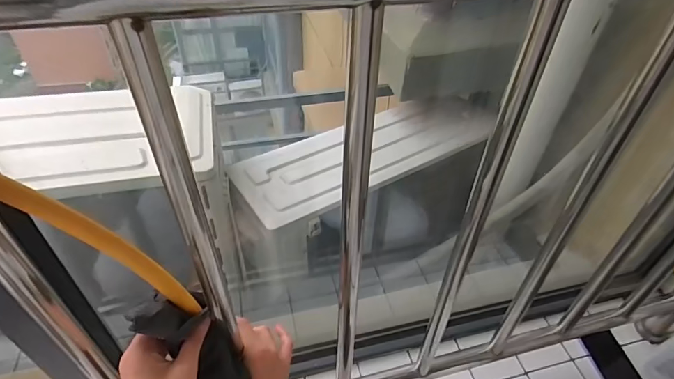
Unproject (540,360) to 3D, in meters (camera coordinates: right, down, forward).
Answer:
(0.426, 0.358, 0.850)

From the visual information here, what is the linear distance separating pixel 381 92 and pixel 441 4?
308mm

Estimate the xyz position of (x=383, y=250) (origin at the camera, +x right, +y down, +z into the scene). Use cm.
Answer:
(9.2, 12.2, 81.4)

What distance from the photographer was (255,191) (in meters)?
0.98

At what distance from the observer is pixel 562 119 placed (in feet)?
3.49

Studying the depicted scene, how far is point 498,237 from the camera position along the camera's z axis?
1.35m

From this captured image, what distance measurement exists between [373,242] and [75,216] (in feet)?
1.84

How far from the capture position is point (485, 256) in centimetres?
139.6

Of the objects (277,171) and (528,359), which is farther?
(277,171)

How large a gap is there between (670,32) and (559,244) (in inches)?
10.18

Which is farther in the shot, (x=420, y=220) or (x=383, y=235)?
(x=420, y=220)

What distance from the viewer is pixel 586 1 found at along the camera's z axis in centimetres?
86.8

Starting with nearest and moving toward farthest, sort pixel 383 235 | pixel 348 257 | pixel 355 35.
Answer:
pixel 355 35
pixel 348 257
pixel 383 235

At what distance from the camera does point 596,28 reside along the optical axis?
873mm

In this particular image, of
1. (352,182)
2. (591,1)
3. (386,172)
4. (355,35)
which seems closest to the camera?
(355,35)

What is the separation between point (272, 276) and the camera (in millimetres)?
1026

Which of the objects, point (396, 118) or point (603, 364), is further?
point (396, 118)

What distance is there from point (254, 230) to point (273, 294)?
0.26 metres

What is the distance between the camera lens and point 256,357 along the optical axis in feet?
1.48

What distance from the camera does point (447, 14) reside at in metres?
1.15

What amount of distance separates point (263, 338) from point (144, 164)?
0.46 meters

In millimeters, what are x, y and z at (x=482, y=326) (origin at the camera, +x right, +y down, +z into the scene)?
(287, 270, 803)

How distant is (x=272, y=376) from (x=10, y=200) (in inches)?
12.29
